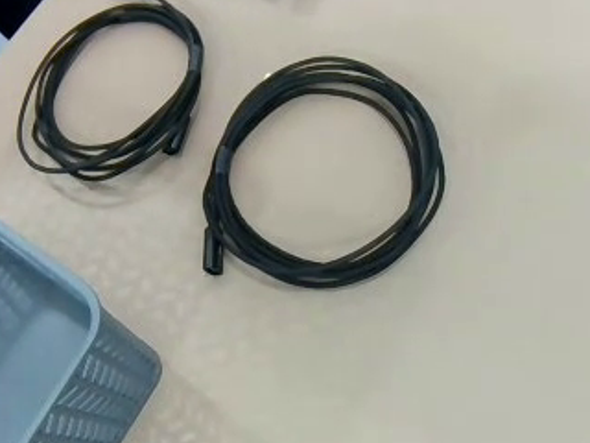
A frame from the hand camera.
depth at the spot at (482, 250) (cm)	43.8
the spot at (474, 154) observed depth (cm)	46.6
the spot at (465, 333) camera range (cm)	41.8
the spot at (26, 335) distance from lens (cm)	45.7
the spot at (299, 259) z distance from camera (cm)	43.9
the spot at (290, 240) camera depth (cm)	45.8
the spot at (39, 327) depth estimate (cm)	45.8
